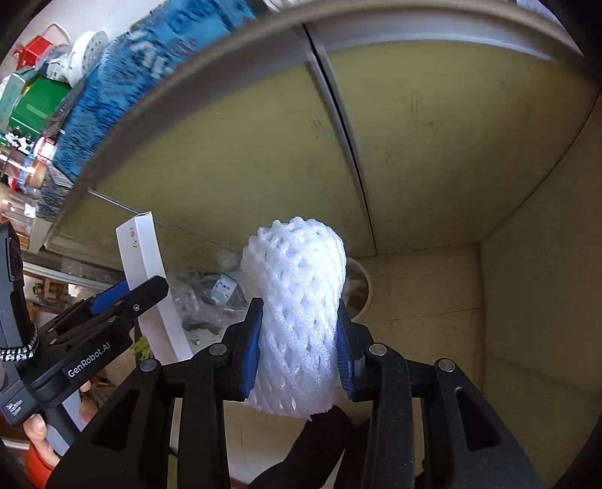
Please identify which of the surface at <195, 183> and the surface at <306, 273> is nearest the camera.
Answer: I'd say the surface at <306, 273>.
Is the gap between the camera and the surface at <175, 66> smaller than 2 inches?
Answer: no
From this vantage point, how far off is the surface at <452, 327>?
Answer: 20.9 inches from the camera.
Let me know whether the surface at <212, 148> is farther from the camera than 5 inches.
Answer: yes
Does the surface at <219, 289> fall at a range of less than 70 inches from the camera?
Answer: yes
distance from camera to the surface at <382, 73>?
Answer: About 4.1 inches.
